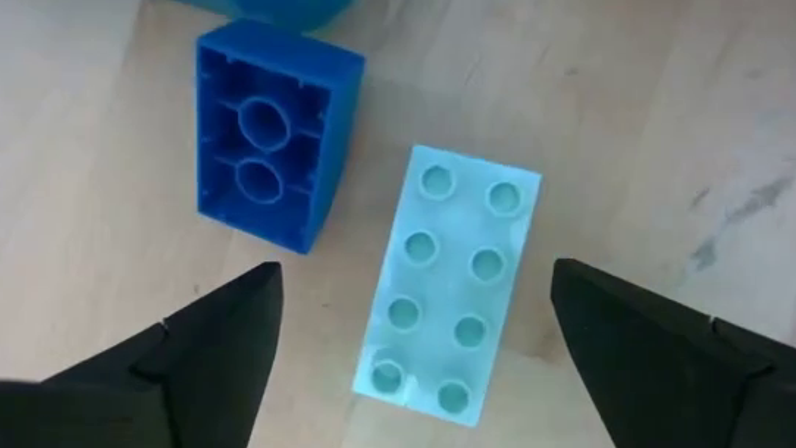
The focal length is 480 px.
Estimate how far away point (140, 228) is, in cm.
13.6
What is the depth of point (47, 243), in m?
0.140
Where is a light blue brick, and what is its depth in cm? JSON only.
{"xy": [451, 285], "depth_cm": 11.2}
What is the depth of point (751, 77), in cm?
11.5
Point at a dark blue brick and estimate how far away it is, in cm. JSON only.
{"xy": [270, 134], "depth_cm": 10.8}
